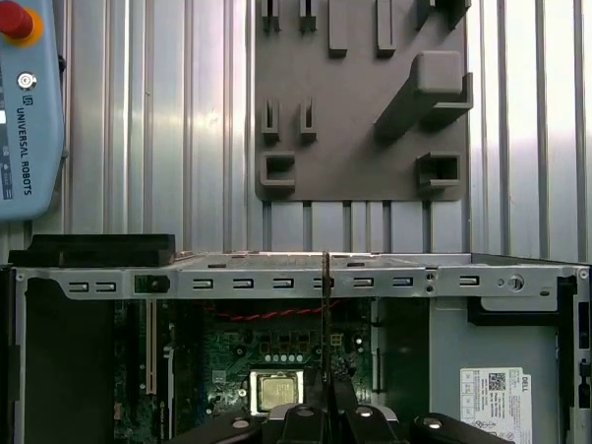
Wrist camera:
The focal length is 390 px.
**Can you measure the grey plastic tray seen at 352,115 to pixel 495,132 (cm)?**
~14.4 cm

**Is the grey plastic tray seen at 352,115 in excess of 50 cm from the lens? True or false?**
false

**Let me check the distance from pixel 259,13 to pixel 489,37. Use cm.**
~23.2 cm

